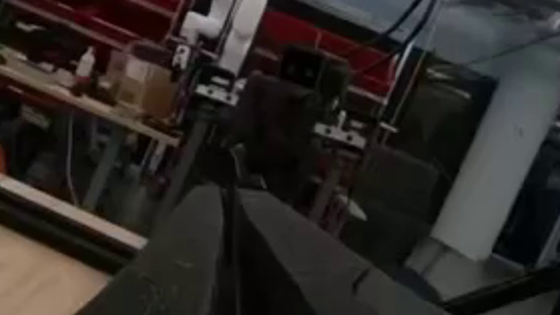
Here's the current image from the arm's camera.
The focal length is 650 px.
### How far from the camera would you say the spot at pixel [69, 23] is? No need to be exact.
About 134 inches.

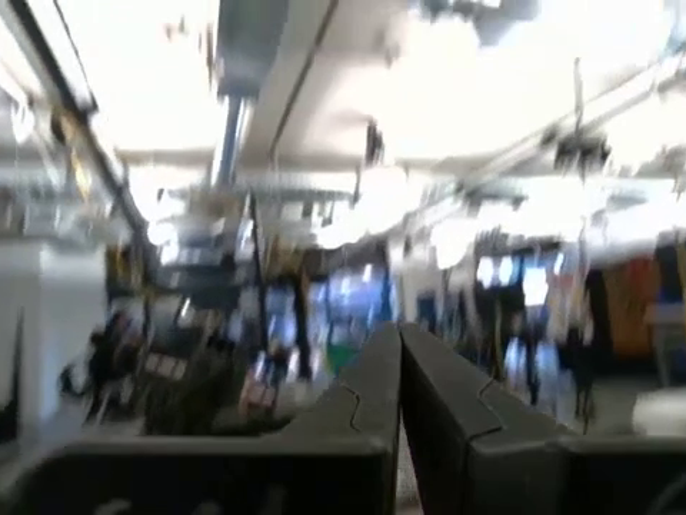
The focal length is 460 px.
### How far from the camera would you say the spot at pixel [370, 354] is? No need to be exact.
About 3 inches.

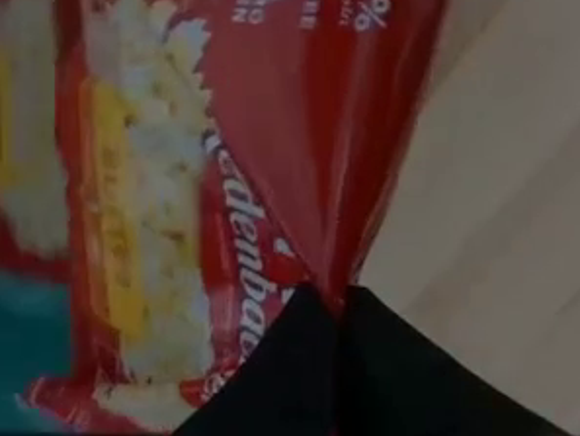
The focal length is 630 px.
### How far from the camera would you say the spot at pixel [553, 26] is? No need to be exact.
About 8 inches.

